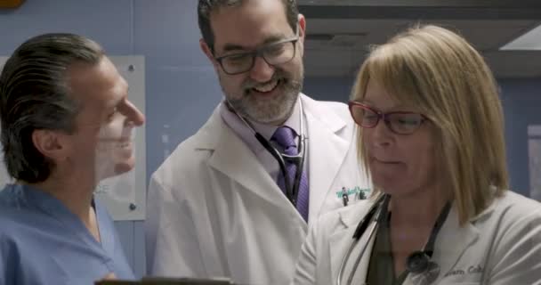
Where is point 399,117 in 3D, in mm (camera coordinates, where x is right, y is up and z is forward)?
(168, 33, 903)

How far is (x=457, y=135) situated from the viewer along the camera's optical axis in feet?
2.97

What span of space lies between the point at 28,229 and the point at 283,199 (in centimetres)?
49

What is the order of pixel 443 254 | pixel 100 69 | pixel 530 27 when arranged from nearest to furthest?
pixel 443 254 → pixel 100 69 → pixel 530 27

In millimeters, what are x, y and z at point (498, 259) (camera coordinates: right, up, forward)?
(292, -150, 883)

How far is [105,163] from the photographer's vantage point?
1.09m

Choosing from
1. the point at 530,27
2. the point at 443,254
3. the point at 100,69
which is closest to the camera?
the point at 443,254

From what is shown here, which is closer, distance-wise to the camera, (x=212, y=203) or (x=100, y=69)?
(x=100, y=69)

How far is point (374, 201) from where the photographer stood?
3.41 ft

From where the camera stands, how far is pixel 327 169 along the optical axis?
1401mm

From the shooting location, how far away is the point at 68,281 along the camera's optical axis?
1061mm

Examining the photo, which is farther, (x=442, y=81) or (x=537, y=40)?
(x=537, y=40)

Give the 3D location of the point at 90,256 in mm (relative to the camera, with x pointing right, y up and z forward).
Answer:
(-291, -183, 1115)

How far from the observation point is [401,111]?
0.90 meters

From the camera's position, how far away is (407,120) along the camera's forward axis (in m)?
0.90

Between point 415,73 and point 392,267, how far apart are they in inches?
10.4

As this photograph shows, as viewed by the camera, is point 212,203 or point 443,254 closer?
point 443,254

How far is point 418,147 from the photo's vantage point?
907mm

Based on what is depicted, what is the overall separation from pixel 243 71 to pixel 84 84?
0.31 metres

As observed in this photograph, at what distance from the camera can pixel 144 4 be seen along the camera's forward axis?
5.15ft

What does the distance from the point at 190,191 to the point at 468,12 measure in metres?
0.67

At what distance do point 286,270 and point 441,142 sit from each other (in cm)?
49

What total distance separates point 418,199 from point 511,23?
565 millimetres
